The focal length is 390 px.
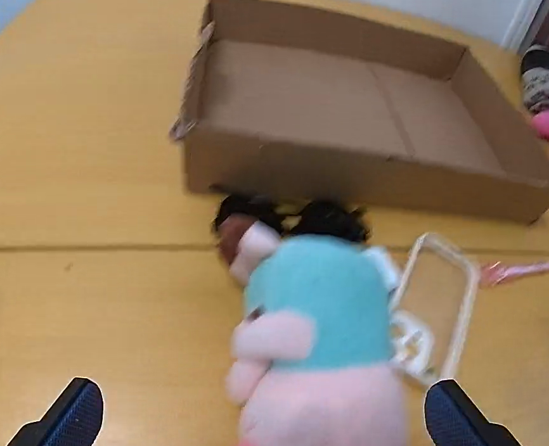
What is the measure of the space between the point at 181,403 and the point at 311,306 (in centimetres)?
9.6

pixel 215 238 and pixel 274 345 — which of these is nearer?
pixel 274 345

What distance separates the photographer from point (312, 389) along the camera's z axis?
169mm

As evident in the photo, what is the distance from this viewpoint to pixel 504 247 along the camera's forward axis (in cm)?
33.9

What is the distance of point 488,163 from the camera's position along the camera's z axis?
0.420m

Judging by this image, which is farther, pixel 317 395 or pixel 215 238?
pixel 215 238

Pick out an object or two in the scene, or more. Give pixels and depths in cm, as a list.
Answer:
- wooden table [80,186]: 29.0 cm

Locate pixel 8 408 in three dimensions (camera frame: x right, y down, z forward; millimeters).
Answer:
(-162, 108, 174)

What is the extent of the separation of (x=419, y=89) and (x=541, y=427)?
0.447 meters

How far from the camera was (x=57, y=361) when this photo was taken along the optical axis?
20.2cm

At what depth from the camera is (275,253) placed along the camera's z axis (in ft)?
0.722

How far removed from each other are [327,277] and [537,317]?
0.242 meters

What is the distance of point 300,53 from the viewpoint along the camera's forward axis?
1.624ft

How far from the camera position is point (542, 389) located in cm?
24.6

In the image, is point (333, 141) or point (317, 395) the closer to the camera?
point (317, 395)

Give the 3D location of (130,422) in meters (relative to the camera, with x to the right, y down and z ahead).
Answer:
(-0.083, 0.112, 0.190)

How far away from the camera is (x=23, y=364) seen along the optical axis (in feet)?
0.638

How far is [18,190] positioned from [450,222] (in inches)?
15.29
